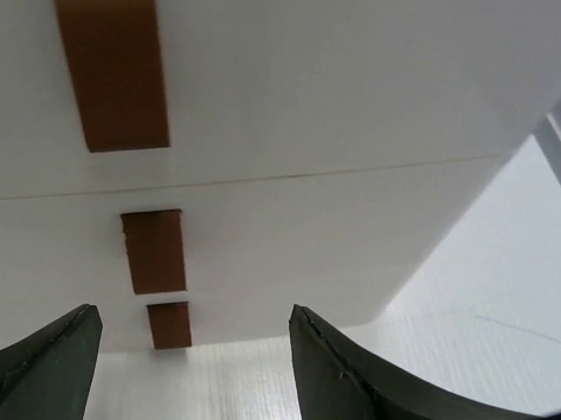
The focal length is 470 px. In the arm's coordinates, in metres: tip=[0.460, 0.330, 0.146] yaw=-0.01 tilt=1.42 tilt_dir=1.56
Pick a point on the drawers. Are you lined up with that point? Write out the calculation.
Drawers: at (308, 236)
Spot straight below the gripper: (195, 409)
Gap right in the picture ≈ 0.045 m
Gap up in the picture ≈ 0.044 m
Picture right, in the arm's axes = (cos(yaw), sin(yaw)) = (cos(-0.01), sin(-0.01)) = (1.000, -0.010)
Picture up, in the arm's axes = (-sin(yaw), cos(yaw)) = (0.010, 1.000)
Move = gap right × picture right + gap up × picture up = 0.045 × (1.000, -0.010) + 0.044 × (0.010, 1.000) = (0.045, 0.044) m
Goal = tip + move = (0.460, 0.330) + (0.045, 0.044) = (0.505, 0.374) m
Distance to move = √(0.045² + 0.044²) = 0.063 m
Lined up (within 0.02 m)? 0.063 ≥ 0.02, so no
